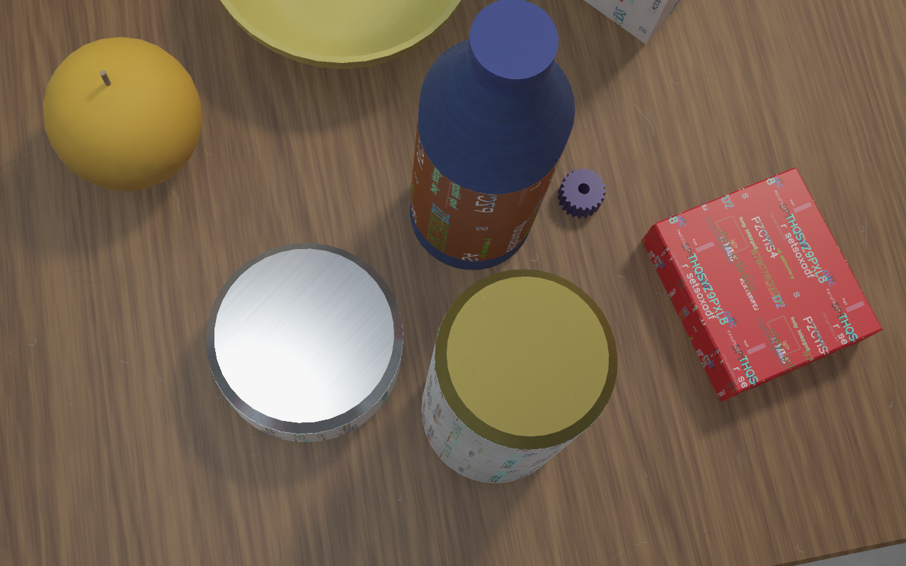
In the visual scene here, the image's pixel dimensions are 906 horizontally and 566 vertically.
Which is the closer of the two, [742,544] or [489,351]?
[489,351]

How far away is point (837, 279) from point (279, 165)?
0.27 meters

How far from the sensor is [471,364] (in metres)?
0.40

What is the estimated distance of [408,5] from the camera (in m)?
0.56

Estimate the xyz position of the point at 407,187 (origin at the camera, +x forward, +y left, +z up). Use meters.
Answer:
(0.543, 0.022, 0.046)

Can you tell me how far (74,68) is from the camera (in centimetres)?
48.4

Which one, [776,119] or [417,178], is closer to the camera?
[417,178]

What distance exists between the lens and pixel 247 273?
0.49 m

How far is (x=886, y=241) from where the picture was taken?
1.812 feet

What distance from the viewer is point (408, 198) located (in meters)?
0.54

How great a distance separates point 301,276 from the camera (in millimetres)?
491

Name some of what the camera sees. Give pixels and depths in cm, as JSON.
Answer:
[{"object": "bottle", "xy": [489, 136], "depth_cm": 40.4}, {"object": "can", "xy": [305, 342], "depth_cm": 48.3}]

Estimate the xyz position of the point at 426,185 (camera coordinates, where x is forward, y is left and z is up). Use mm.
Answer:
(464, 11, 40)

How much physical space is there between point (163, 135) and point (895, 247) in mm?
352

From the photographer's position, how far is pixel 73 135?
481mm

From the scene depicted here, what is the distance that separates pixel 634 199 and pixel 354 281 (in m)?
0.15

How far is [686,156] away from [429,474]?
20.2 centimetres
